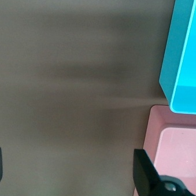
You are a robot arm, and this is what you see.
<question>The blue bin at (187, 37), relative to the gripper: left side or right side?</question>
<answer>right</answer>
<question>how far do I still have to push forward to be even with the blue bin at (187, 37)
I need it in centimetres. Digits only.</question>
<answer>19.5</answer>
